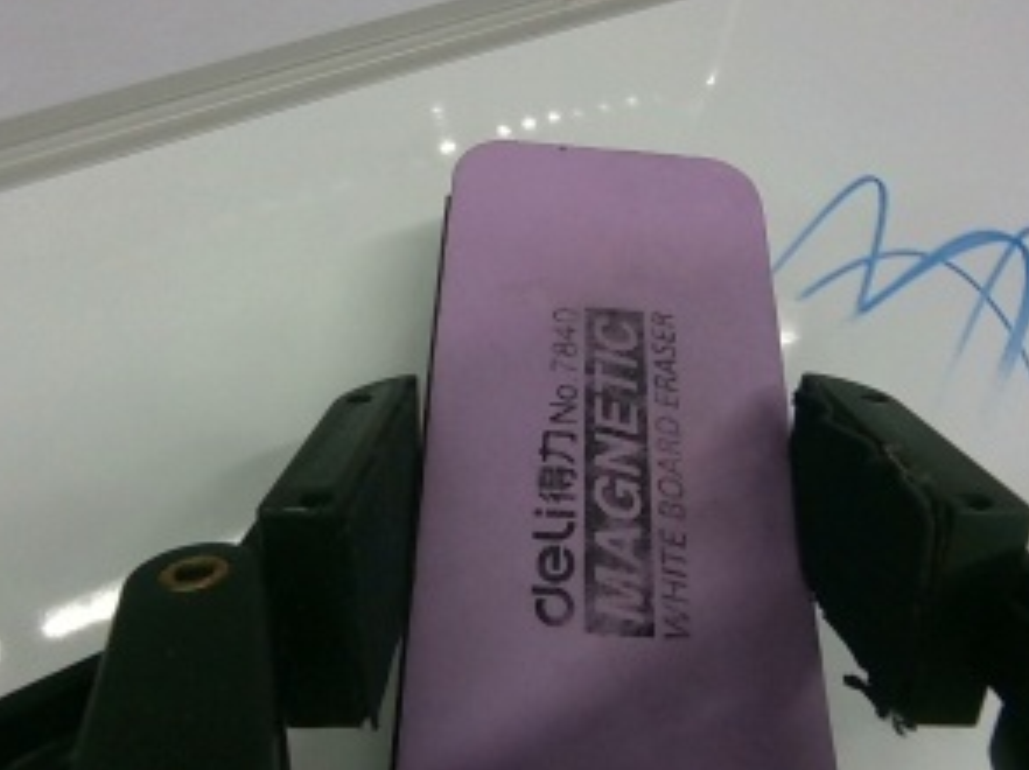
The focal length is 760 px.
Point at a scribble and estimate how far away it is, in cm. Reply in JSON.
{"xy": [1016, 250], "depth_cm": 15.9}
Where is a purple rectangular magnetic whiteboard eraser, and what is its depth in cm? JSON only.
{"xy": [614, 687], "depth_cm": 7.8}
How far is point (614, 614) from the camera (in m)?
0.08
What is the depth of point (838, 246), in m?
0.16
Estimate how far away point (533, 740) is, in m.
0.07
